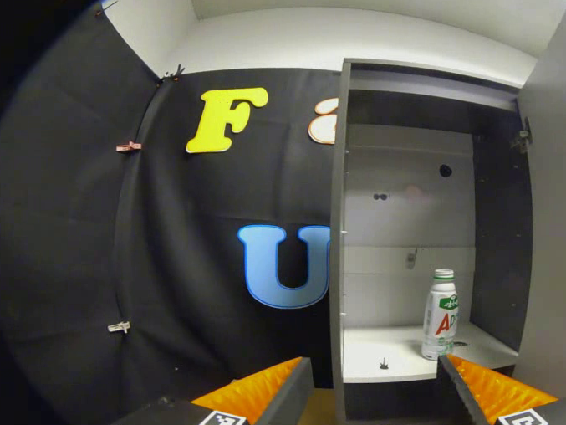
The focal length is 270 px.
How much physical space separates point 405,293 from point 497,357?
1.045 feet

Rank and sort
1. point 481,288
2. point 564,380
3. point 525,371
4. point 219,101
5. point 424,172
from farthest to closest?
point 219,101 → point 424,172 → point 481,288 → point 525,371 → point 564,380

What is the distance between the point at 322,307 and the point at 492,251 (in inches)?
21.47

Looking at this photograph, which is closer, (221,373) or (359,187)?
(359,187)

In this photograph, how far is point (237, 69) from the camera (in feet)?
3.315

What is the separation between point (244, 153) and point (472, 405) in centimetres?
94.1

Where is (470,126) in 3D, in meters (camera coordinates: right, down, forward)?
(0.463, -0.274, 0.540)

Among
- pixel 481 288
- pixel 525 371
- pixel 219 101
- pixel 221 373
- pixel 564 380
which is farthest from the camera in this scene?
pixel 219 101

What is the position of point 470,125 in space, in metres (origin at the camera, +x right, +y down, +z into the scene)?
(0.458, -0.274, 0.534)

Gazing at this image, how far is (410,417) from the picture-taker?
0.376 meters

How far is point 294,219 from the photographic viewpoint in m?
0.853

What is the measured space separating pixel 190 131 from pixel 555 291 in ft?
3.862

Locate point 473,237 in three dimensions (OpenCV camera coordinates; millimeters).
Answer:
(503, 70, 577)

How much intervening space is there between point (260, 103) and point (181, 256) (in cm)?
67.8

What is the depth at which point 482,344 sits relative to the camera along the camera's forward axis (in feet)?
1.218

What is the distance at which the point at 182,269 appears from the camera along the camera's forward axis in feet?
2.879

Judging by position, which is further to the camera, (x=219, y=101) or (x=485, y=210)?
(x=219, y=101)

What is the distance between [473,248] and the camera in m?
0.573

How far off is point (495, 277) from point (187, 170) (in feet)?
3.335

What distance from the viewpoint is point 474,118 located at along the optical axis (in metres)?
0.473

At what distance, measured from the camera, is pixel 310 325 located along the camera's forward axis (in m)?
0.794

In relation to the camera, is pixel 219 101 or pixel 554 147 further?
pixel 219 101

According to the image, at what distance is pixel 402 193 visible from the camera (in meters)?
0.638
